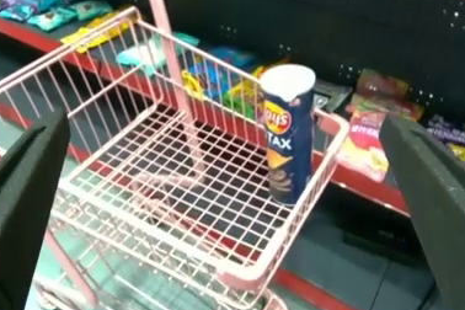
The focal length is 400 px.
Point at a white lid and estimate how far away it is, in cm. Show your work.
Location: (288, 80)
Opposite edges: (260, 83), (314, 83)
Size in the image = 314 - 260 = 54 px
Physical size: about 6.7 cm
Depth = focal length * physical size / size in the image = 400 * 6.7 / 54 = 49.6 cm
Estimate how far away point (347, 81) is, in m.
1.021
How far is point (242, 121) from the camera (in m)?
0.906
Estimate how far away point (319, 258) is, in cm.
109.6
